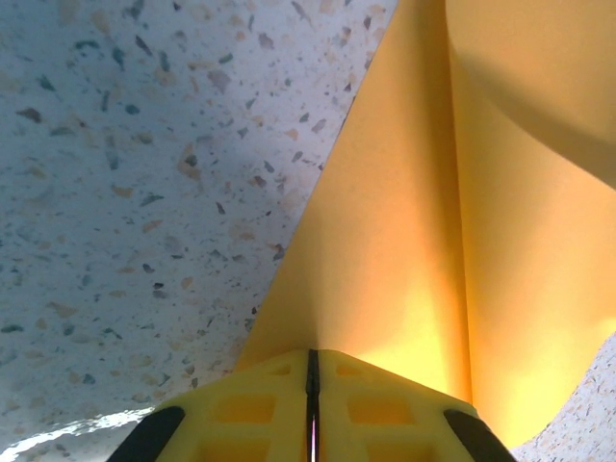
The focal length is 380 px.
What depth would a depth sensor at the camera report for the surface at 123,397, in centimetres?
7.7 cm

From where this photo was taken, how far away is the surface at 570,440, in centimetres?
17.8 cm

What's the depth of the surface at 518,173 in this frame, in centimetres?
8.2 cm

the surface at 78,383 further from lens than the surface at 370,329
no

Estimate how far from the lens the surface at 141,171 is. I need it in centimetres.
6.2 cm

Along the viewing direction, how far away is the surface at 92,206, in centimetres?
6.1 cm

